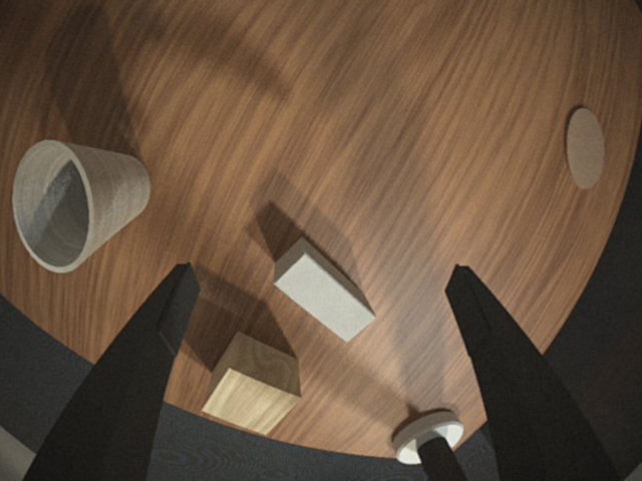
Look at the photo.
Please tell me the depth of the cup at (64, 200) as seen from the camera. 129 mm.
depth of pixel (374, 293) 215 mm.
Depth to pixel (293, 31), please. 154 mm.
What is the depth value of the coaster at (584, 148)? 197 mm.
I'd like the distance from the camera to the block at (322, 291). 172 mm.
